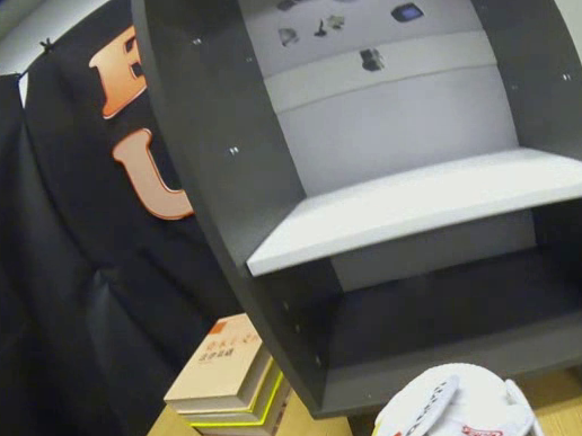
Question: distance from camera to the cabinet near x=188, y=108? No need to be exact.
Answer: Approximately 31 cm.

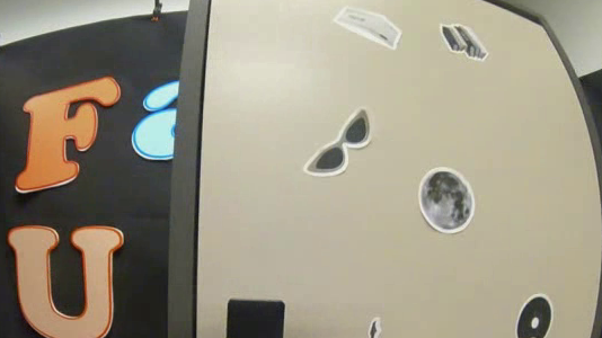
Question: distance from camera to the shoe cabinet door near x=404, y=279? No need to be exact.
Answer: Approximately 20 cm.

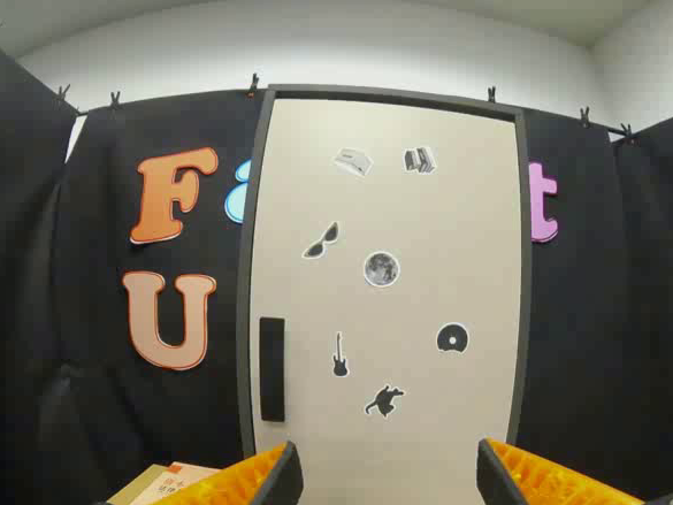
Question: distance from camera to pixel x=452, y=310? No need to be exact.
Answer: Approximately 43 cm.

